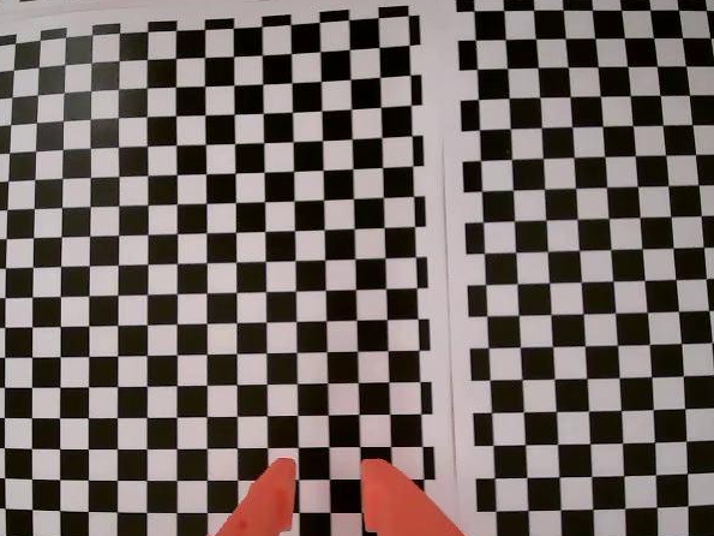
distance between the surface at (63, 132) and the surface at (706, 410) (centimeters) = 14.9
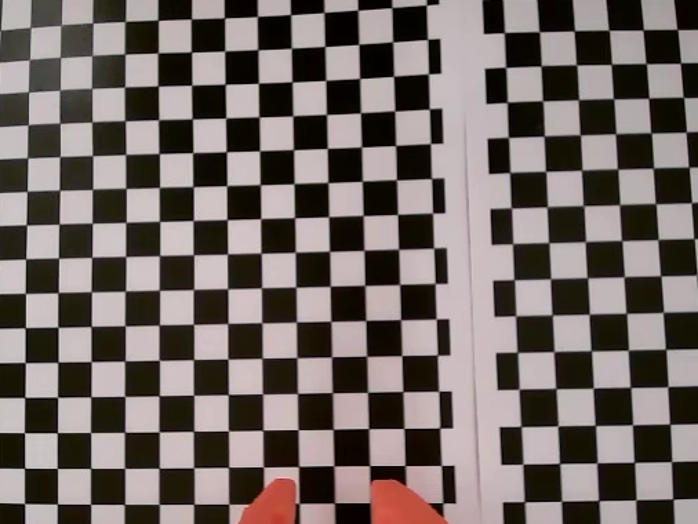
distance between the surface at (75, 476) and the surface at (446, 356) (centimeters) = 7.2
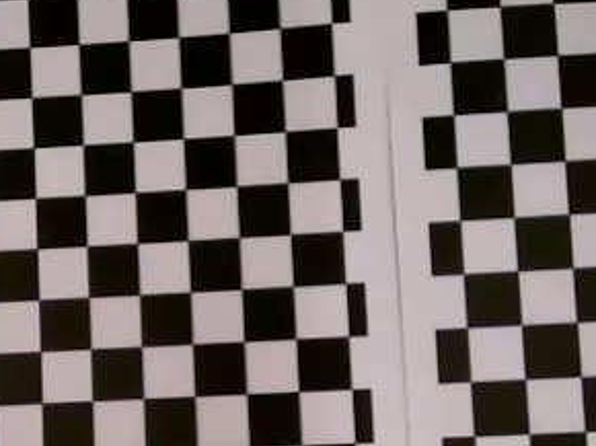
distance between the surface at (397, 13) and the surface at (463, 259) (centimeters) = 3.2
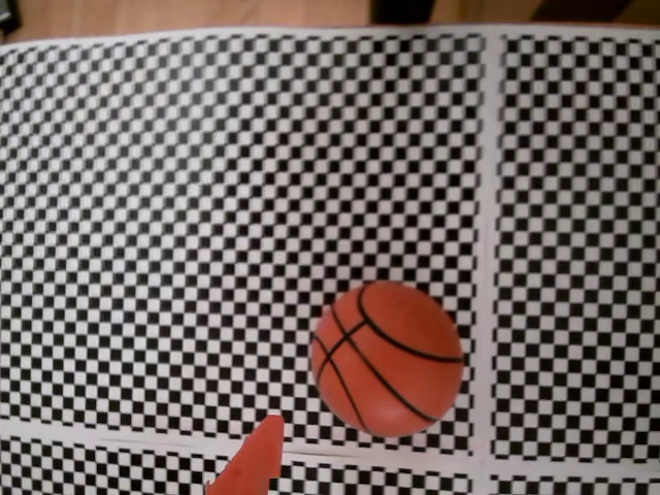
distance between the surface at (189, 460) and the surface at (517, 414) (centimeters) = 16.2
